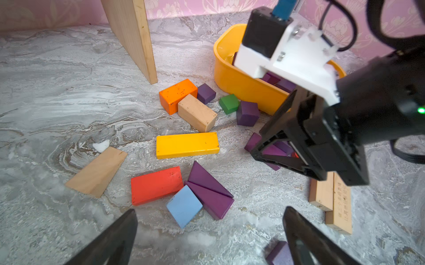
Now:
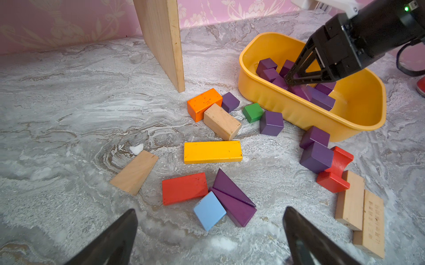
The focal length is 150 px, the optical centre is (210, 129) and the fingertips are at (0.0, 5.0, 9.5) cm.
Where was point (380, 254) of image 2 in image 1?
[349, 230]
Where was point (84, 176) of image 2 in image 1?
[33, 180]
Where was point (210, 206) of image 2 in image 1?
[185, 201]
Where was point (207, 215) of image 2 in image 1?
[182, 211]
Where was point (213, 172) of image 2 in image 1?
[190, 165]
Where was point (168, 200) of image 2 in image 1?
[139, 199]
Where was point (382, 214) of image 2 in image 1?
[349, 193]
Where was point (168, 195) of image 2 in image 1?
[138, 194]
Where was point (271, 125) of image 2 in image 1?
[247, 115]
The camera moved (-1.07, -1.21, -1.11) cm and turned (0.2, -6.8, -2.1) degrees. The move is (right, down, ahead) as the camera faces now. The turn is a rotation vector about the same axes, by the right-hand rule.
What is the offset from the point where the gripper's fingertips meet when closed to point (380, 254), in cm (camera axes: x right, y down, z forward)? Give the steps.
In image 1: (349, 230)
Lens distortion: small
Corrected for the turn = (349, 230) rotated by (-0.2, 6.8, 2.1) degrees = (382, 250)
Parallax in y = 250 − 254 = -4 px, too small to triangulate
Estimated depth ≈ 18.1 cm
Right of the camera ≈ 20.6 cm
Down from the camera ≈ 14.2 cm
From the fingertips = (right, down, depth) − fingertips = (20.6, 14.2, 18.1) − (0.0, 5.0, 9.5) = (20.6, 9.2, 8.6) cm
Would the fingertips close on that exact spot? no
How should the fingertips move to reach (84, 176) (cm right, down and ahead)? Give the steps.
In image 1: (33, 180)
Lens distortion: small
Corrected for the turn = (33, 180) rotated by (-0.2, 6.8, 2.1) degrees = (69, 169)
Parallax in x = 69 − 84 = -15 px
Pixels from centre = 69 − 210 = -141 px
Depth = (focal length × move right − pixels from centre × move ahead) / parallax = (150 × (-1.07) − (-141) × (-1.11)) / (-15) = (-160.5 − 156.51) / (-15) = -317.01 / (-15) = 21.1 cm
Right of the camera ≈ -17.9 cm
Down from the camera ≈ 6.2 cm
From the fingertips = (right, down, depth) − fingertips = (-17.9, 6.2, 21.1) − (0.0, 5.0, 9.5) = (-17.9, 1.2, 11.6) cm
Would the fingertips close on that exact spot? no
